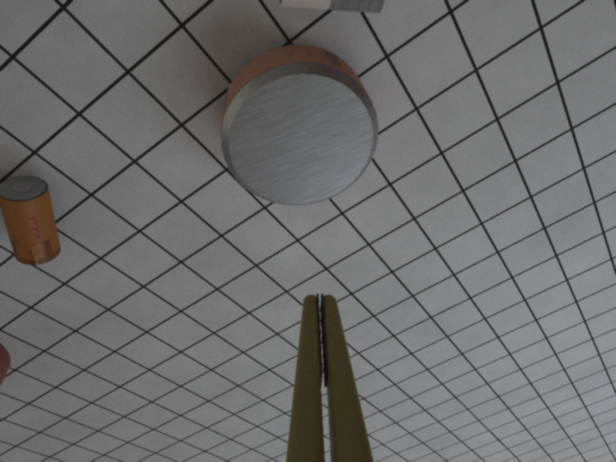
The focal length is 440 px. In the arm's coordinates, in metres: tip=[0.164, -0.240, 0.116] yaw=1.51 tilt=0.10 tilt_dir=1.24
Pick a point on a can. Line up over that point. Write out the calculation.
Can: pixel (298, 126)
Going straight down, the gripper lands at: (292, 155)
Error right in the image: about 0.003 m
Error up in the image: about 0.017 m
Image right, in the arm's axes = (cos(yaw), sin(yaw)) = (cos(1.51), sin(1.51)) = (0.061, 0.998)
Image up, in the arm's axes = (-sin(yaw), cos(yaw)) = (-0.998, 0.061)
Move = error right * image right + error up * image up = 0.003 * (0.061, 0.998) + 0.017 * (-0.998, 0.061) = (-0.017, 0.004) m
Goal = tip + move = (0.164, -0.240) + (-0.017, 0.004) = (0.147, -0.236) m
Length of the move = sqrt((-0.017)^2 + 0.004^2) = 0.017 m
Lined up to begin with (within 0.02 m)? 0.017 < 0.02, so yes
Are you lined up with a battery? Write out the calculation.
Battery: pixel (29, 220)
Going straight down, the gripper lands at: (292, 155)
Error right in the image: about -0.152 m
Error up in the image: about -0.042 m
Image right, in the arm's axes = (cos(yaw), sin(yaw)) = (cos(1.51), sin(1.51)) = (0.061, 0.998)
Image up, in the arm's axes = (-sin(yaw), cos(yaw)) = (-0.998, 0.061)
Move = error right * image right + error up * image up = -0.152 * (0.061, 0.998) + (-0.042) * (-0.998, 0.061) = (0.033, -0.154) m
Goal = tip + move = (0.164, -0.240) + (0.033, -0.154) = (0.197, -0.394) m
Length of the move = sqrt(0.033^2 + (-0.154)^2) = 0.157 m
Lined up (within 0.02 m)? 0.157 >= 0.02, so no
